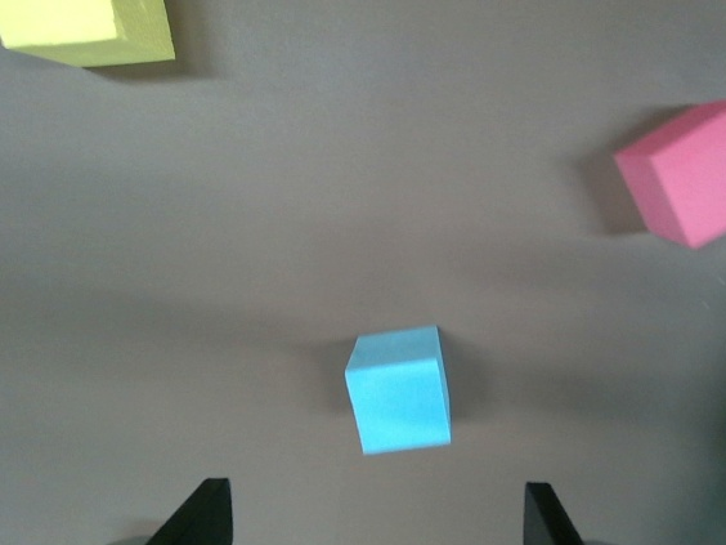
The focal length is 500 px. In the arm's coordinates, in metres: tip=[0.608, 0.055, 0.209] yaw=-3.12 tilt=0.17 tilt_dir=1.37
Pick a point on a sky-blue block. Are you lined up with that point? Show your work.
Sky-blue block: at (395, 374)
Spot straight below the gripper: (407, 314)
Error right in the picture ≈ -0.005 m
Error up in the picture ≈ -0.020 m
Picture right, in the arm's axes = (cos(yaw), sin(yaw)) = (cos(-3.12), sin(-3.12)) = (-1.000, -0.022)
Picture up, in the arm's axes = (-sin(yaw), cos(yaw)) = (0.022, -1.000)
Move = error right × picture right + error up × picture up = -0.005 × (-1.000, -0.022) + (-0.020) × (0.022, -1.000) = (0.005, 0.020) m
New position = tip + move = (0.608, 0.055) + (0.005, 0.020) = (0.613, 0.075) m
Length of the move = √(0.005² + 0.020²) = 0.021 m
Lined up (within 0.02 m)? 0.021 ≥ 0.02, so no
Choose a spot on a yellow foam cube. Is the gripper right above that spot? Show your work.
Yellow foam cube: at (79, 32)
Spot straight below the gripper: (407, 314)
Error right in the picture ≈ -0.166 m
Error up in the picture ≈ 0.173 m
Picture right, in the arm's axes = (cos(yaw), sin(yaw)) = (cos(-3.12), sin(-3.12)) = (-1.000, -0.022)
Picture up, in the arm's axes = (-sin(yaw), cos(yaw)) = (0.022, -1.000)
Move = error right × picture right + error up × picture up = -0.166 × (-1.000, -0.022) + 0.173 × (0.022, -1.000) = (0.170, -0.169) m
New position = tip + move = (0.608, 0.055) + (0.170, -0.169) = (0.778, -0.114) m
Length of the move = √(0.170² + (-0.169)²) = 0.240 m
Lined up (within 0.02 m)? 0.240 ≥ 0.02, so no
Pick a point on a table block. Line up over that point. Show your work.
Table block: at (702, 174)
Spot straight below the gripper: (407, 314)
Error right in the picture ≈ 0.165 m
Error up in the picture ≈ 0.097 m
Picture right, in the arm's axes = (cos(yaw), sin(yaw)) = (cos(-3.12), sin(-3.12)) = (-1.000, -0.022)
Picture up, in the arm's axes = (-sin(yaw), cos(yaw)) = (0.022, -1.000)
Move = error right × picture right + error up × picture up = 0.165 × (-1.000, -0.022) + 0.097 × (0.022, -1.000) = (-0.163, -0.101) m
New position = tip + move = (0.608, 0.055) + (-0.163, -0.101) = (0.445, -0.046) m
Length of the move = √((-0.163)² + (-0.101)²) = 0.192 m
Already lined up (within 0.02 m)? 0.192 ≥ 0.02, so no
